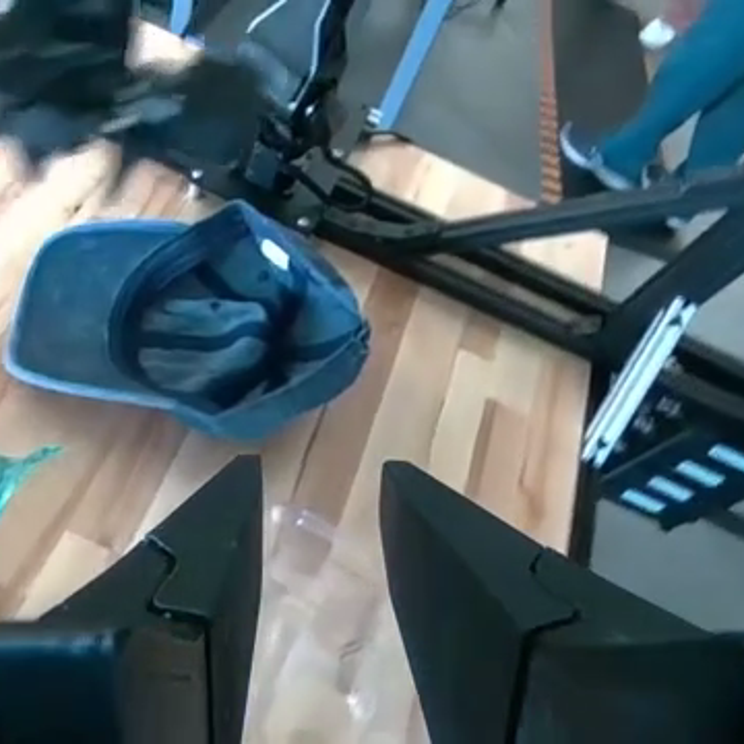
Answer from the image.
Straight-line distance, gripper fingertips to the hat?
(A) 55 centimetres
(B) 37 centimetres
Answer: B
